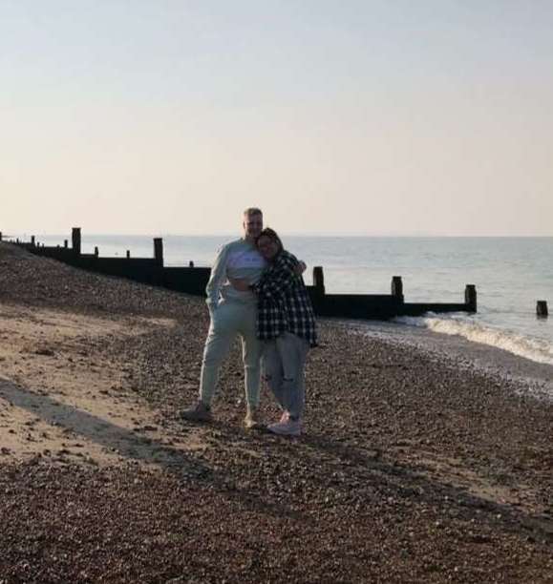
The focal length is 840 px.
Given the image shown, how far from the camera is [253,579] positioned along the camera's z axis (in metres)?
4.22

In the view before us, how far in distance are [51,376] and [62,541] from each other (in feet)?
14.9

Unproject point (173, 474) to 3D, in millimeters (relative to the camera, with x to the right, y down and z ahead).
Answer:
(-707, 1254, 5781)

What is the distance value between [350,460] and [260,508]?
1579mm

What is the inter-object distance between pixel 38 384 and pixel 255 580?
4596 millimetres

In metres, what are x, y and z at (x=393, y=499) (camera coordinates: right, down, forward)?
(0.80, 1.42, 5.76)

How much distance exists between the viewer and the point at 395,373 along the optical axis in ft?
42.3

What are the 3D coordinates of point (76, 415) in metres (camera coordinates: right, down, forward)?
(-1.69, 1.05, 7.15)

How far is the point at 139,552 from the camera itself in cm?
438

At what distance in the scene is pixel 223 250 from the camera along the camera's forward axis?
6.86 meters

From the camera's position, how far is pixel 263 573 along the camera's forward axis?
14.1 ft

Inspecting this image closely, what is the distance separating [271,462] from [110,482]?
1.35 meters

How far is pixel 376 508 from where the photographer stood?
5527 mm

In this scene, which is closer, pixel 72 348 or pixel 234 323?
pixel 234 323

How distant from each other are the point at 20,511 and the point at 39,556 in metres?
0.63

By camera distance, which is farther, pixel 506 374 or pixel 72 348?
pixel 506 374

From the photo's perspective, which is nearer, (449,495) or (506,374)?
(449,495)

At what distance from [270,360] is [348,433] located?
1184 millimetres

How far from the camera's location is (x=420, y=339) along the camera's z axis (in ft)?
67.4

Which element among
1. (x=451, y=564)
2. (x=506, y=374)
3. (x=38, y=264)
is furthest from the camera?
(x=38, y=264)

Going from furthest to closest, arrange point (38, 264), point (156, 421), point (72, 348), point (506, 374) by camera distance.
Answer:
point (38, 264)
point (506, 374)
point (72, 348)
point (156, 421)

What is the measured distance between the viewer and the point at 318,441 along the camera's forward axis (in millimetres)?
7258

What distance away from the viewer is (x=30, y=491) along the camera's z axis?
513 cm
